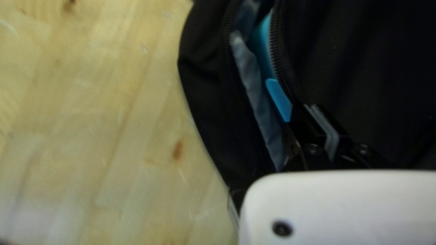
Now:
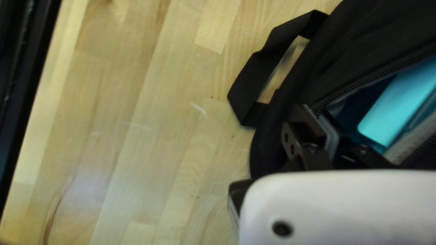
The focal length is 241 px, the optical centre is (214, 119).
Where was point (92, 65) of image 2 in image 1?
out of view
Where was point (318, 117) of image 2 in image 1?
on the gripper
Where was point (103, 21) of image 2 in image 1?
out of view
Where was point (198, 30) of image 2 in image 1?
out of view
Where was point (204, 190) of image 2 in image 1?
[19, 127]
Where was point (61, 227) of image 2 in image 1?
out of view
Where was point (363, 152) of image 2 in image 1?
on the gripper
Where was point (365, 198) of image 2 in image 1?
on the gripper
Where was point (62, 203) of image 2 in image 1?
out of view
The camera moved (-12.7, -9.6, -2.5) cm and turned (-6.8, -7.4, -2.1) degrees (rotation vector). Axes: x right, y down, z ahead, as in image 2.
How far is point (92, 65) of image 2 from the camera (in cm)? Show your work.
In image 1: out of view, so can't triangulate
Estimated depth ≈ 19.2 cm
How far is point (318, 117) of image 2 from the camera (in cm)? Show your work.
In image 1: it moves with the camera, so can't triangulate
Estimated depth ≈ 13.8 cm
